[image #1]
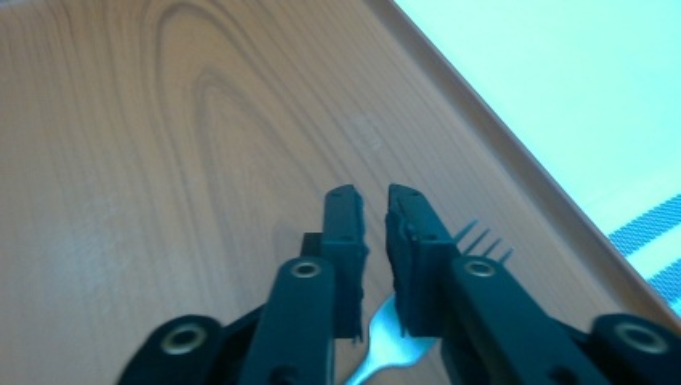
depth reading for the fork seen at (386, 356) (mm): 130
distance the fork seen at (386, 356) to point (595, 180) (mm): 137
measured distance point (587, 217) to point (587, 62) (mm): 116
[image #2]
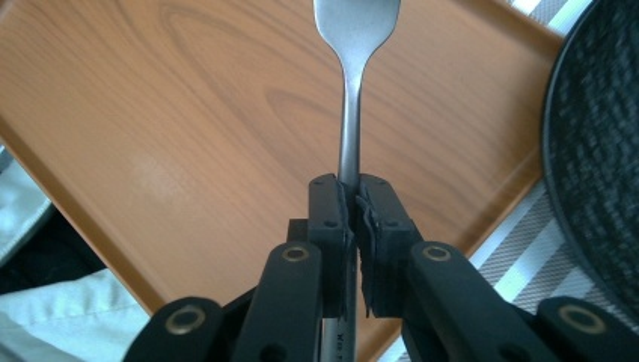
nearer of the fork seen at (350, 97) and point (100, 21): fork seen at (350, 97)
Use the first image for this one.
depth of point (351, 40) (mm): 212
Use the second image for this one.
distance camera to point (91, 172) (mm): 228
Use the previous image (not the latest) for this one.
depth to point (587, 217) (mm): 150
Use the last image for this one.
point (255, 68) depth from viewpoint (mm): 213
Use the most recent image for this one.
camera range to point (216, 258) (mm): 204
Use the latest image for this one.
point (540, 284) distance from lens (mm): 170
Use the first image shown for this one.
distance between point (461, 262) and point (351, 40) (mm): 177
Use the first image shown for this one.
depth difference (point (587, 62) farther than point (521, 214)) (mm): 48
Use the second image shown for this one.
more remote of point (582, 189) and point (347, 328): point (582, 189)
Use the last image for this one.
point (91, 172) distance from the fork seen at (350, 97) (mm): 216
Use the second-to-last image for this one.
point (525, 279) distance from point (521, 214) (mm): 31
